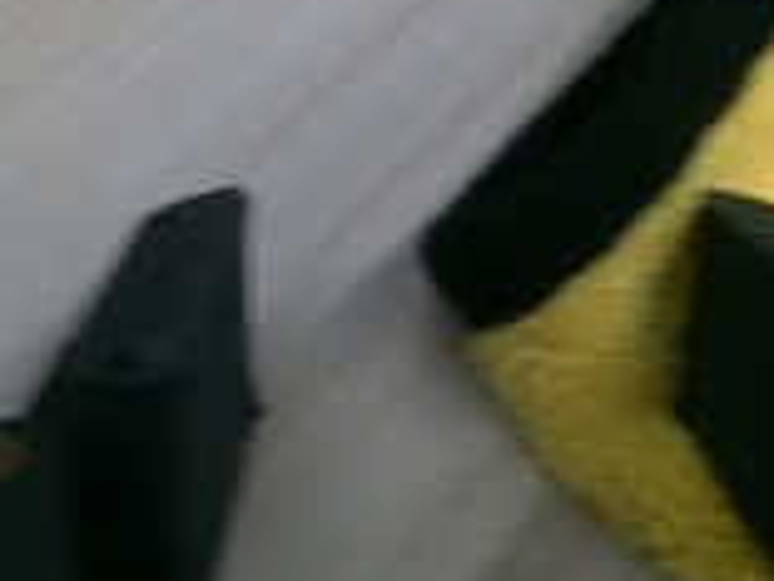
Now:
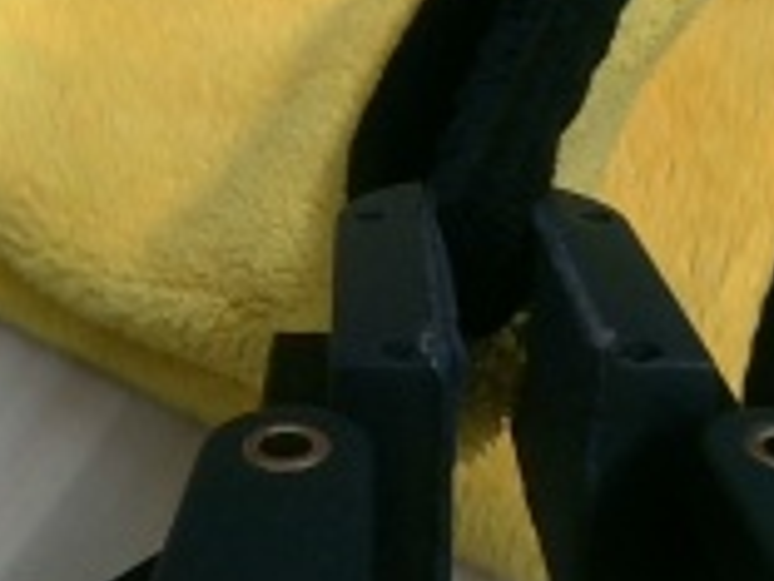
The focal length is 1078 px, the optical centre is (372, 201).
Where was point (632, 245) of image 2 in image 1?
on the gripper
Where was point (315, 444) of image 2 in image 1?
on the gripper
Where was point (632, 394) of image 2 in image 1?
on the gripper
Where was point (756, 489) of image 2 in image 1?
on the gripper
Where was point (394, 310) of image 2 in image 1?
on the gripper
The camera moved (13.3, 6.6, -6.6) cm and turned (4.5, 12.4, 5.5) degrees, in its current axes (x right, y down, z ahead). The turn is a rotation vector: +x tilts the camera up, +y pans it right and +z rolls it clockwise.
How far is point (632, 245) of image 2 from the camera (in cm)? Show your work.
Same point in image 1: it moves with the camera, so can't triangulate
Estimated depth: about 9.5 cm
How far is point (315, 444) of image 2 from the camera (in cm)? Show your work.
Same point in image 1: it moves with the camera, so can't triangulate
Estimated depth: about 7.3 cm
